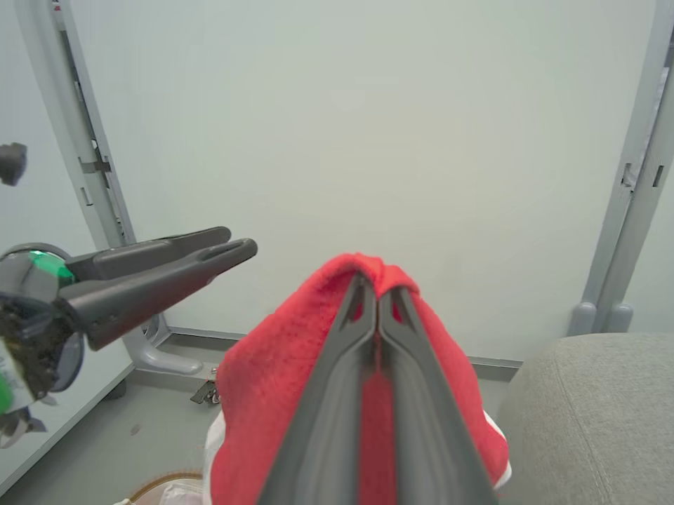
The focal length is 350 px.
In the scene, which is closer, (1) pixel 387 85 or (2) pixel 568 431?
(2) pixel 568 431

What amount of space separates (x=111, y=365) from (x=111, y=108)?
51.0 cm

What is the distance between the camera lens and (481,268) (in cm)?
63.6

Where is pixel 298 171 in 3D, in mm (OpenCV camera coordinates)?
(-69, -150, 645)

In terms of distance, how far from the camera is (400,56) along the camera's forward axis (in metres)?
0.525

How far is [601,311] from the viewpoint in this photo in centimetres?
60.5

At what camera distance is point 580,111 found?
49.5 cm

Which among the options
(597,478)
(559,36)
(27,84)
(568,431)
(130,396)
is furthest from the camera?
(130,396)

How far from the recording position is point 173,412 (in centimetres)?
75.2

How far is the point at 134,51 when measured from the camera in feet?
2.038

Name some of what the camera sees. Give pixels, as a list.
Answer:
- shorts [253,393]

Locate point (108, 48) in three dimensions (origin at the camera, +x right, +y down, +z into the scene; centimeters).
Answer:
(-41.0, -36.6, 63.0)

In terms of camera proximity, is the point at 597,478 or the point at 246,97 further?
the point at 246,97

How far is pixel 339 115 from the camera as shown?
23.03 inches

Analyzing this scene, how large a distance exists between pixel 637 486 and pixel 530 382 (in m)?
0.154

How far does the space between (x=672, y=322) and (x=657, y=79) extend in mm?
437

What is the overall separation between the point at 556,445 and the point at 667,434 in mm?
87

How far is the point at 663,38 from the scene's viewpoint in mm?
435
